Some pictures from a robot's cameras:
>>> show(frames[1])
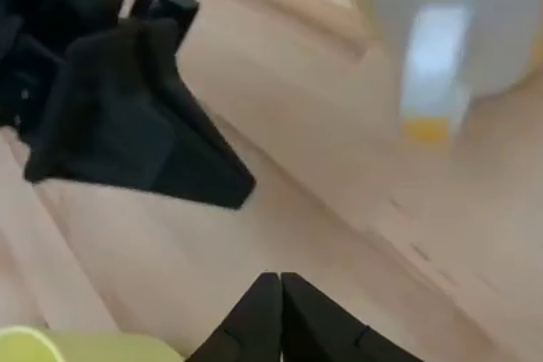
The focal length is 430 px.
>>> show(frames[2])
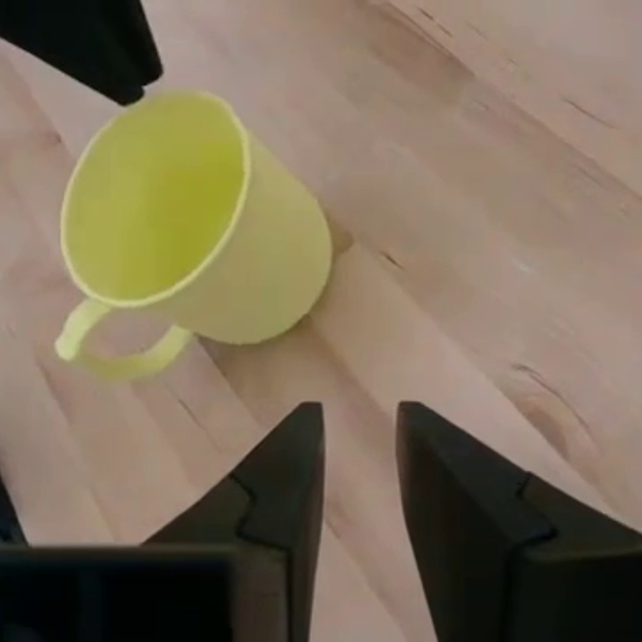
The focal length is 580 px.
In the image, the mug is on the left.
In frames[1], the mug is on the right.
